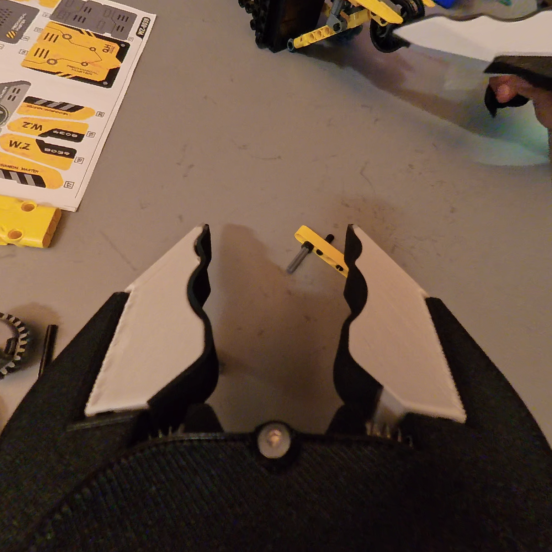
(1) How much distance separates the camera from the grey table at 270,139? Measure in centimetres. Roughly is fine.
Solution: The grey table at 270,139 sits about 21 cm away.
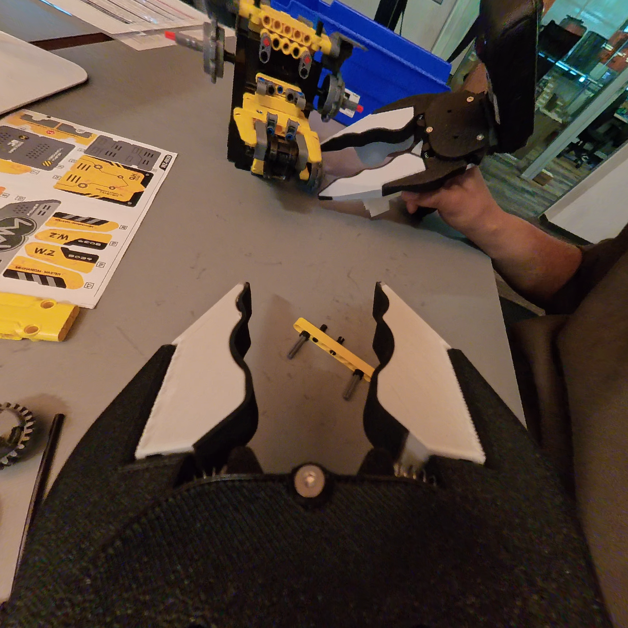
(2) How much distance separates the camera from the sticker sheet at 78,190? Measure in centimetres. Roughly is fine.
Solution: The sticker sheet at 78,190 sits about 21 cm away.
